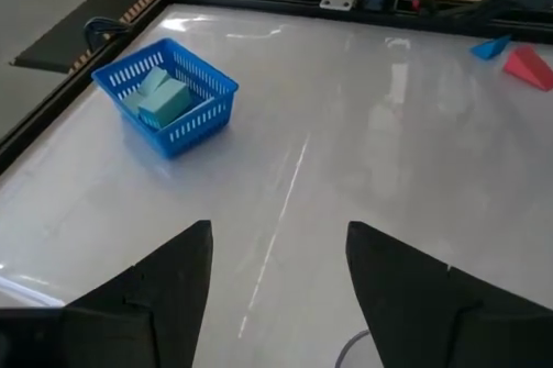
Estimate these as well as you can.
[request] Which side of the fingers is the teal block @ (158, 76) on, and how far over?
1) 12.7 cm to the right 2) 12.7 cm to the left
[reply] 2
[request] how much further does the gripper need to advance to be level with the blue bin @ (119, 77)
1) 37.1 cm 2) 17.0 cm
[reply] 1
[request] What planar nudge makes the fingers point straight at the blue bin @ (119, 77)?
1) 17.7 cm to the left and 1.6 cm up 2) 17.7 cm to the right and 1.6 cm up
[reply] 1
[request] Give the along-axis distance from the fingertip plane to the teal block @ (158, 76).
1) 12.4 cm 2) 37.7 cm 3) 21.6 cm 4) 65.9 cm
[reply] 2
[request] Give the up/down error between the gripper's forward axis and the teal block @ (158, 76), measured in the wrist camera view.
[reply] 1.7 cm up
